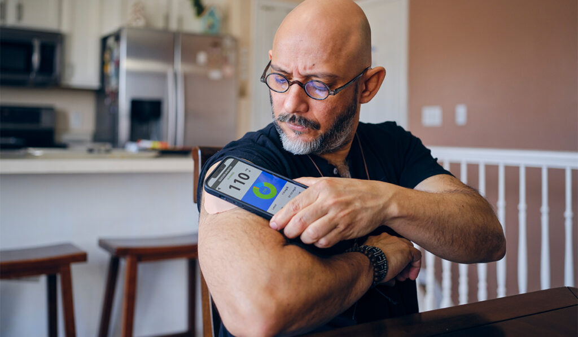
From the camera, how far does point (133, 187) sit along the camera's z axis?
214 cm

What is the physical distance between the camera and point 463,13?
10.4 feet

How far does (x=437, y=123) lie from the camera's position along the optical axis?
11.0 feet

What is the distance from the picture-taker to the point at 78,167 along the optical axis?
73.5 inches

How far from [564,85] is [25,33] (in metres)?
3.76

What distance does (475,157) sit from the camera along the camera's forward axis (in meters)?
2.22

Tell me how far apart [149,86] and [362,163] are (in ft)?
9.73

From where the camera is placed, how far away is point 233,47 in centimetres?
399

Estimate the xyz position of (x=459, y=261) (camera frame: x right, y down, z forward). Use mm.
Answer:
(360, 195, 982)

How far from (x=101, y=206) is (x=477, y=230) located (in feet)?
5.41

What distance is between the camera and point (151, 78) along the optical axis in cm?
369

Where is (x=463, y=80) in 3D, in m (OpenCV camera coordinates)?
(1.18, -0.60, 3.17)

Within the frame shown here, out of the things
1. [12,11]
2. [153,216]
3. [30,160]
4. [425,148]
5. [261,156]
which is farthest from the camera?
[12,11]

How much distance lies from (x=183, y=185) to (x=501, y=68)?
2.08m

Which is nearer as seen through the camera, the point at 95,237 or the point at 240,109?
the point at 95,237

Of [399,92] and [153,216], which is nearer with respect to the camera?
[153,216]

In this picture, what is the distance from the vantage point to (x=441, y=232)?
2.97ft

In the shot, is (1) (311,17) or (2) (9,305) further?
(2) (9,305)

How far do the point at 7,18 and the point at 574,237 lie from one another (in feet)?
13.7

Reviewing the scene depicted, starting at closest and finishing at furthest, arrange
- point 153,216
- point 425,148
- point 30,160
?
point 425,148 → point 30,160 → point 153,216

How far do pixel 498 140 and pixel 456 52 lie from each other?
2.31 ft

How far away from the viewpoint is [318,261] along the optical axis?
73 centimetres

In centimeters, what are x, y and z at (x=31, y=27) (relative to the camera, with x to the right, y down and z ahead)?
(-206, -113, 372)
